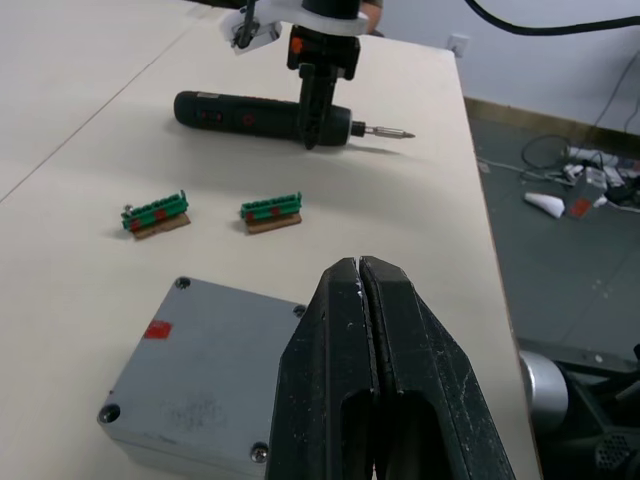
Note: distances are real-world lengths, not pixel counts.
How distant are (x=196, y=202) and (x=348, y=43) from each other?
15.8 cm

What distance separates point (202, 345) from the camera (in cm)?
16.3

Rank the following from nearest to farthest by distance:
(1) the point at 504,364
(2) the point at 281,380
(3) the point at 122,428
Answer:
1. (2) the point at 281,380
2. (3) the point at 122,428
3. (1) the point at 504,364

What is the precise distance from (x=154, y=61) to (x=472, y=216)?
395mm

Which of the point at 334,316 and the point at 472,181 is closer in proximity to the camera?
the point at 334,316

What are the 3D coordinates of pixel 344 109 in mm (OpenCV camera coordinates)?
(22, -114, 351)

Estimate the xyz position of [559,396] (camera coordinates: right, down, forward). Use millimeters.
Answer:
(171, 113, 276)

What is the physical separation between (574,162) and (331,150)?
1367 mm

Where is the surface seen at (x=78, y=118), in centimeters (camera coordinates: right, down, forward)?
(-22.2, -11.0, 35.8)

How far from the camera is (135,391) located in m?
0.148

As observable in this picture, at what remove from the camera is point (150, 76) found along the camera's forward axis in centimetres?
43.1

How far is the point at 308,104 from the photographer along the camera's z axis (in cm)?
31.5

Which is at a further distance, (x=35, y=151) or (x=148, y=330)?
(x=35, y=151)

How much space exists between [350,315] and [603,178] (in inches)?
54.70

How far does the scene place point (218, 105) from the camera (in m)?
0.353

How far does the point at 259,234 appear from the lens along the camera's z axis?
11.12 inches

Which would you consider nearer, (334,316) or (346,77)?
(334,316)

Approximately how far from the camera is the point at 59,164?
1.014 feet

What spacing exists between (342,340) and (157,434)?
109 mm

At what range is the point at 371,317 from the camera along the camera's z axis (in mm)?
69

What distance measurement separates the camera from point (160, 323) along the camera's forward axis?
169 mm

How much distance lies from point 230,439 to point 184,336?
0.048 meters

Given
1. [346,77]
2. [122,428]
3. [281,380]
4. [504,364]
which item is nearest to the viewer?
[281,380]
